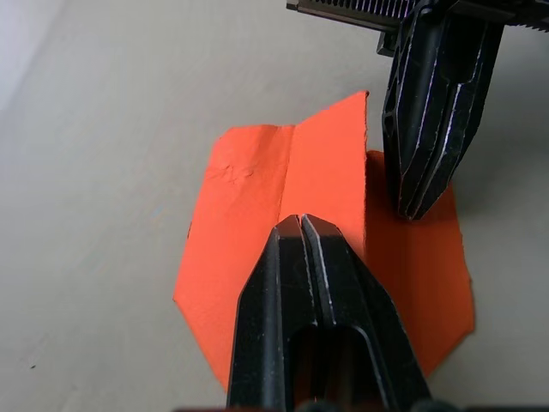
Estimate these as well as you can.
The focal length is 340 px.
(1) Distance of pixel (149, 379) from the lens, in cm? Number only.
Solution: 10.7
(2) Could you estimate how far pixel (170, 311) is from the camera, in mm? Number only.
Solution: 117
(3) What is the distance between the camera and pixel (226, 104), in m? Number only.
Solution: 0.169
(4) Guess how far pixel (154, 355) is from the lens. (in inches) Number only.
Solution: 4.3
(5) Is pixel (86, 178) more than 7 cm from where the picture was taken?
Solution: yes
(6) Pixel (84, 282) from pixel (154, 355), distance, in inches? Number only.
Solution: 1.6
